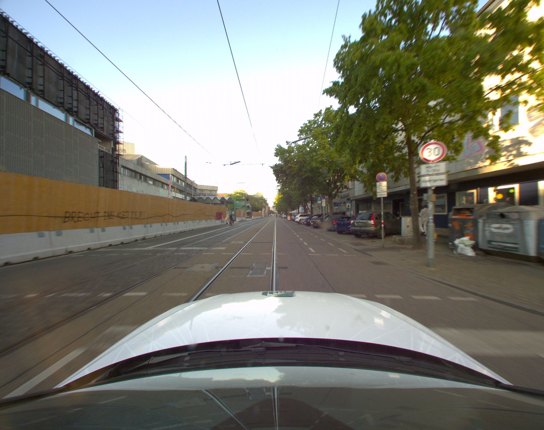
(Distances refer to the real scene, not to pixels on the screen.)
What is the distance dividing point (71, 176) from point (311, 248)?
105ft

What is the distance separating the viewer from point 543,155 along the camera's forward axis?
673 cm

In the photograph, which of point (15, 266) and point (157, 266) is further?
point (15, 266)

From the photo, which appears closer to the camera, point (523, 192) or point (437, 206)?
point (523, 192)

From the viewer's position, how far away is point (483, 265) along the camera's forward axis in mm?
5680

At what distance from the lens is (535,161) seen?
22.8 ft

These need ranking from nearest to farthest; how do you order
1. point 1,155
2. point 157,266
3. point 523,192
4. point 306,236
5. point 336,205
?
point 157,266, point 523,192, point 306,236, point 1,155, point 336,205

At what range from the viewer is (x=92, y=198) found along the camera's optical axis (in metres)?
9.70

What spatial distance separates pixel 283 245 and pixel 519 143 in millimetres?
11117

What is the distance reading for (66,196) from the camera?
8.54 metres

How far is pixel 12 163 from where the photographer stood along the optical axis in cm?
1893

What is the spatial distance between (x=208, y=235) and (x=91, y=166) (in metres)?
26.2

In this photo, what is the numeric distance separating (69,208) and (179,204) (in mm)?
9951

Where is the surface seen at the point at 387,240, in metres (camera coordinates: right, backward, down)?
(6.24, -11.38, 1.49)

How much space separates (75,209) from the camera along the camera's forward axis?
8.93 metres

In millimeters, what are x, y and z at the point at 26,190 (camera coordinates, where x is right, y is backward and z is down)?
(-8805, -7193, -801)

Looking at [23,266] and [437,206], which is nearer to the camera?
[23,266]

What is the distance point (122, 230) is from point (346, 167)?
51.2ft

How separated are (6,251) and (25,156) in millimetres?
21838

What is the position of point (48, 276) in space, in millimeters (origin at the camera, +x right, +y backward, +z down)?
(-5907, -5280, 1597)

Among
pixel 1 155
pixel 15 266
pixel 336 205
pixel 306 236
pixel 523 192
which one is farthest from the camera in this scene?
pixel 336 205

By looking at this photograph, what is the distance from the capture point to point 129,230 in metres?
12.2

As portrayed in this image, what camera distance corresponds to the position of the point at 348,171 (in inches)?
611
